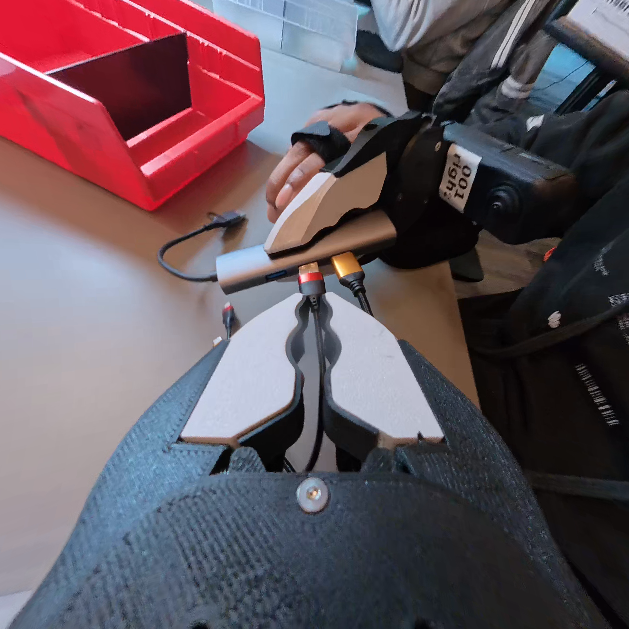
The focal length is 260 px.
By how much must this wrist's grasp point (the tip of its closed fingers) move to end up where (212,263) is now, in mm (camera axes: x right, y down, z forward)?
(-101, -42, 118)

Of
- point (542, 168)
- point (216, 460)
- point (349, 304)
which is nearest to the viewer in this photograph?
point (216, 460)

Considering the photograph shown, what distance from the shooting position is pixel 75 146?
228mm

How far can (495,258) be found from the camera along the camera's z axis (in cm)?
158.9

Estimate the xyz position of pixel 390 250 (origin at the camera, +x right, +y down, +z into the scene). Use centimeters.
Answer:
(9.0, -7.5, 31.1)

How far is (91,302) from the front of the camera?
0.22 meters

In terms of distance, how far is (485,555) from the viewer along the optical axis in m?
0.04

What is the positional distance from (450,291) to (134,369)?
0.34m

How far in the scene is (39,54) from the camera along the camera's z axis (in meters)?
0.33

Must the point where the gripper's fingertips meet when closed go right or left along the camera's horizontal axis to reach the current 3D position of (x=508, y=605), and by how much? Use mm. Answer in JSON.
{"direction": "right", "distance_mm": 28}

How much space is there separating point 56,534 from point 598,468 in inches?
14.17

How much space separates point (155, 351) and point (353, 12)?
2.309ft

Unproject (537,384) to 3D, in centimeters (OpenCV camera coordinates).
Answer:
(20.1, 6.3, 23.8)

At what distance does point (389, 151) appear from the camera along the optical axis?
6.35 inches

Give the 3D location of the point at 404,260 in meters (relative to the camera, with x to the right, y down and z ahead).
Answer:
(0.107, -0.064, 0.314)

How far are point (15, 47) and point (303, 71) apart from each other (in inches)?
17.00

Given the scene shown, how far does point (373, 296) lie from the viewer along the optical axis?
0.29 meters

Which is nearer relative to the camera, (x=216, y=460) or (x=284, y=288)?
(x=216, y=460)

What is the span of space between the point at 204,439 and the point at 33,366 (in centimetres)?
21.4

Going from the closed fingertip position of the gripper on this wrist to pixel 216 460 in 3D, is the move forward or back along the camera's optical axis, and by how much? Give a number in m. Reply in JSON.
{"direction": "back", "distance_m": 0.085}

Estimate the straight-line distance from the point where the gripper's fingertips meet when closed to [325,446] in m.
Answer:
0.13

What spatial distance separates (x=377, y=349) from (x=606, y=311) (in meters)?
0.25

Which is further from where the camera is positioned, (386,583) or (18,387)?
(18,387)

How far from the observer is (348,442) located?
0.07 meters

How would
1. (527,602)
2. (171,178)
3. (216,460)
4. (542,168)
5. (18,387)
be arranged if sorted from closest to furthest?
(527,602), (216,460), (542,168), (18,387), (171,178)

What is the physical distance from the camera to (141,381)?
200 mm
